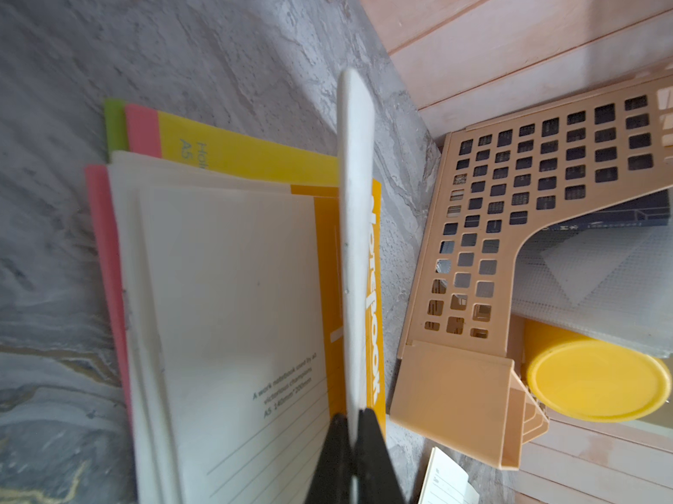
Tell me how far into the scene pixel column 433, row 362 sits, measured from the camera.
Approx. 241 mm.
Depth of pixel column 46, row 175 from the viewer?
Approx. 102 mm.
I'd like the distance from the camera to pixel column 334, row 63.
Approx. 207 mm.
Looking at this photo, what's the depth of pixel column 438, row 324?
Approx. 258 mm.
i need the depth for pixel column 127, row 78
Approx. 119 mm.
